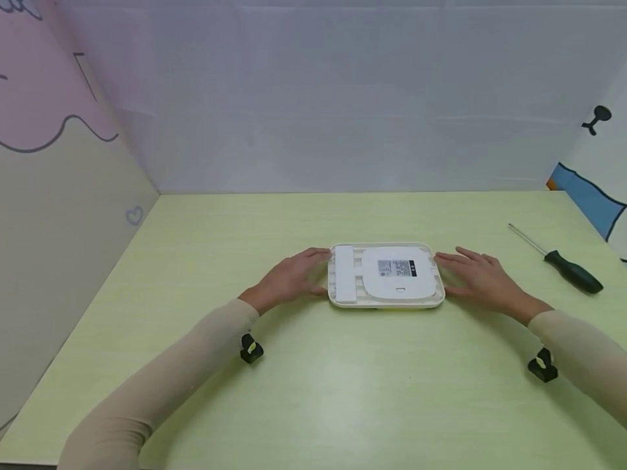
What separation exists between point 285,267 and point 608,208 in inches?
25.40

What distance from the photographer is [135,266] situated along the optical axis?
0.632 meters

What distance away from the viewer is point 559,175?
68.6 centimetres

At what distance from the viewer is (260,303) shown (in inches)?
17.83

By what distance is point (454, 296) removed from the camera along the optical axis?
1.690ft

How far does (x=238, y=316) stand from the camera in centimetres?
42.9

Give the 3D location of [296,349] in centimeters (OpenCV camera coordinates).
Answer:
(-2.6, 19.5, 48.1)

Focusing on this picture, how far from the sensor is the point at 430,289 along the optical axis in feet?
1.722

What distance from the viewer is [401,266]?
1.849ft

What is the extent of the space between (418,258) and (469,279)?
0.105 m

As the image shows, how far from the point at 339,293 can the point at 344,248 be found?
0.109 m

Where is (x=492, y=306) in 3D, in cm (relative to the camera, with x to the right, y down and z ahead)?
(26.1, 11.5, 44.5)

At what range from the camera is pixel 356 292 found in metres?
0.533

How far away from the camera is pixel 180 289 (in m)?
0.609

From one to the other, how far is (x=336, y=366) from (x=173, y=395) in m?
0.217

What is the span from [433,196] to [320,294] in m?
0.363

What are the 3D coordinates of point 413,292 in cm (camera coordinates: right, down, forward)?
(16.9, 10.8, 52.2)

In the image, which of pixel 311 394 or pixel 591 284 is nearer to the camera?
pixel 311 394

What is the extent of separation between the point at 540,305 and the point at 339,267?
0.309 meters
